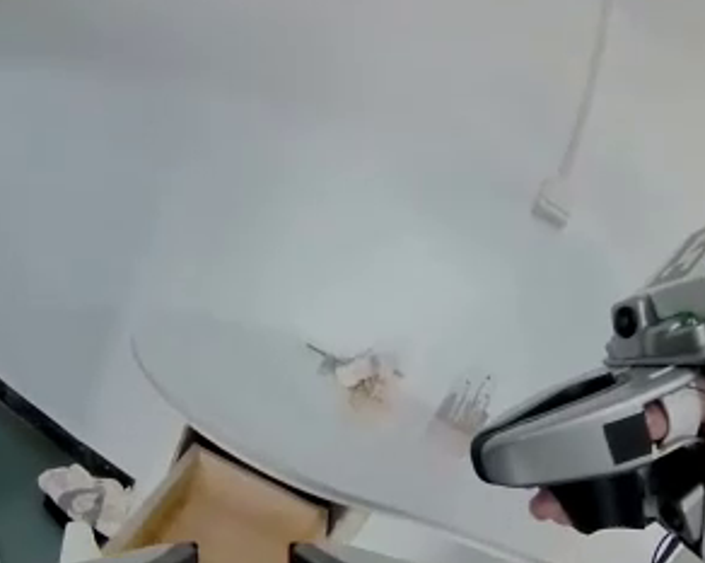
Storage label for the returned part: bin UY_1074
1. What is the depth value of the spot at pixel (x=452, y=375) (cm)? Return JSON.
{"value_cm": 92.2}
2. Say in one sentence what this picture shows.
It shows a pale, curved-edged surface with small items on it, an open light-brown compartment below, and a hand-held grey and black device at the right.
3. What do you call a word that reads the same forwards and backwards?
A palindrome
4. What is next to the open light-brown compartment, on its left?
A crumpled white object
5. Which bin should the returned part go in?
The returned part should go in bin UY_1074.
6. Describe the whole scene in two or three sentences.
A large, pale surface with a curved edge fills most of the view, with a few small, blurry items on it and a light-coloured cable towards the top right. Below its edge is an open, light-brown box-like compartment, with something white and crumpled to its left. On the right, a hand holds a grey and black device.
